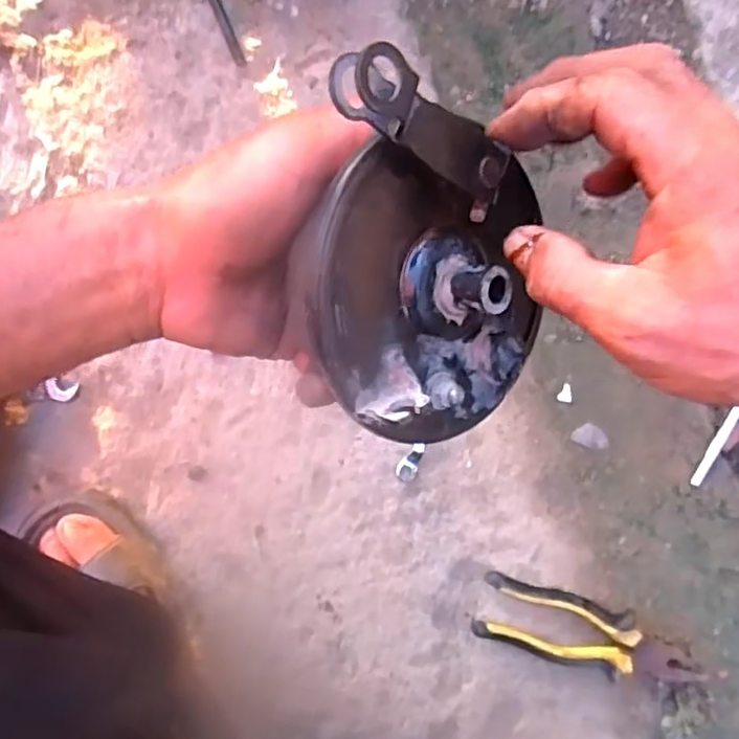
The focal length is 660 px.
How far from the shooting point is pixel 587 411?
0.58 metres

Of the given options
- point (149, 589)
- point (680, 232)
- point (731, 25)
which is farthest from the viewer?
point (731, 25)

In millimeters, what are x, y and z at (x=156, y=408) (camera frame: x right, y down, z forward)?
(-181, 33, 566)

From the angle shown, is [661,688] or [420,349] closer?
[420,349]

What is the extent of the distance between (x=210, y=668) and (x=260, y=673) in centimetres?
4.2

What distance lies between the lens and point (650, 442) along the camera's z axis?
0.58 m

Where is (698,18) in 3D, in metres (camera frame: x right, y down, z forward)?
(0.298, -0.317, 0.601)

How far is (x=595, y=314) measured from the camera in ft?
0.75

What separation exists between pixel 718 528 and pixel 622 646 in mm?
133

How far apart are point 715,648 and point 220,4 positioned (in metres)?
0.70

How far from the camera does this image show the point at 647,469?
0.58 metres

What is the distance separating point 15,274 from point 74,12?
0.46 m

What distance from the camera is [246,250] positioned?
0.25 meters

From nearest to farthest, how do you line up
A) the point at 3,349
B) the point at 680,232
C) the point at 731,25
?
1. the point at 680,232
2. the point at 3,349
3. the point at 731,25

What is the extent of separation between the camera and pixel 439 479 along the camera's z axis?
0.57 m

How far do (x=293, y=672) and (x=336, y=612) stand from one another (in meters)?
0.06

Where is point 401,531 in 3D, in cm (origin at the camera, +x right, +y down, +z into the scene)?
(2.7, 13.8, 56.5)

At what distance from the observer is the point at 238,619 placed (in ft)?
1.82

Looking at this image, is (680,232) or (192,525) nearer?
(680,232)

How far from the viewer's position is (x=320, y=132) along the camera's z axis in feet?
0.77

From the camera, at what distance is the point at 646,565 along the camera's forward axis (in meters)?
0.57

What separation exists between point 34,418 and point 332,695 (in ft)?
1.11

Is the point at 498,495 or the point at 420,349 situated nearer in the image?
the point at 420,349
